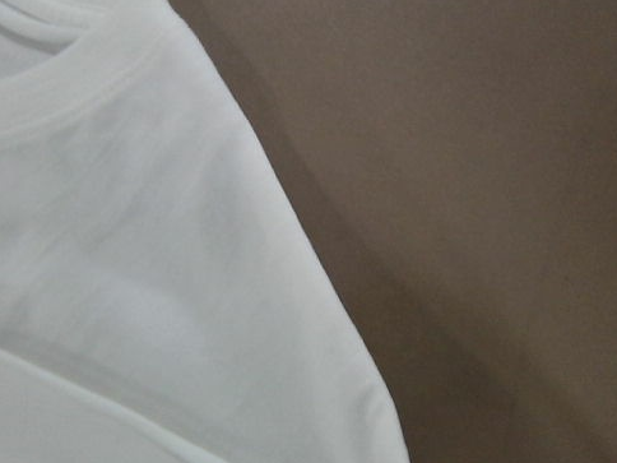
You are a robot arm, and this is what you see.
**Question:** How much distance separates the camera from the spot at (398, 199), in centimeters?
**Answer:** Depth: 19.5 centimeters.

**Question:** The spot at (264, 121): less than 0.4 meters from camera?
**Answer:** Yes

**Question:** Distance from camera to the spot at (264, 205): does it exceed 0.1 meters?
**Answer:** Yes

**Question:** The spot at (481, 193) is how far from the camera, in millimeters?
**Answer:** 192 millimeters from the camera.

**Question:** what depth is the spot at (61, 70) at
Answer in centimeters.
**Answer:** It's about 21.4 centimeters away.

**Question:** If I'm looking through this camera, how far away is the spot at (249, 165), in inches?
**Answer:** Depth: 7.9 inches.

